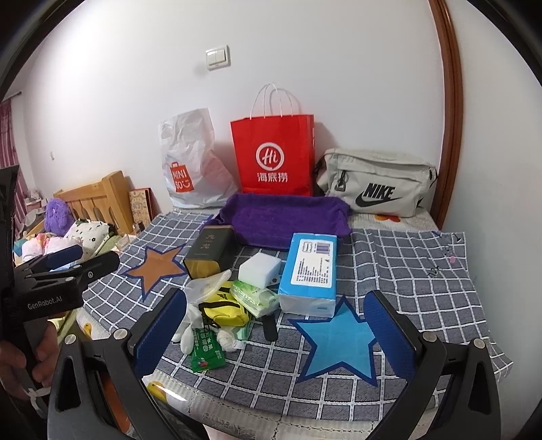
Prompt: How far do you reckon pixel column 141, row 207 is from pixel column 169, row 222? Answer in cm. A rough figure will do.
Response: 46 cm

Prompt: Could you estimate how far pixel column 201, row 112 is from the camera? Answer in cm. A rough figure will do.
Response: 50 cm

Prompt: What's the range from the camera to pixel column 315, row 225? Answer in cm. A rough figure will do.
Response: 54 cm

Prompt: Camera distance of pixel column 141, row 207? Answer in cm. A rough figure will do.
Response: 91 cm

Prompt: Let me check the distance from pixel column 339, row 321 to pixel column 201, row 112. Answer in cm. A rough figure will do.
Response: 61 cm

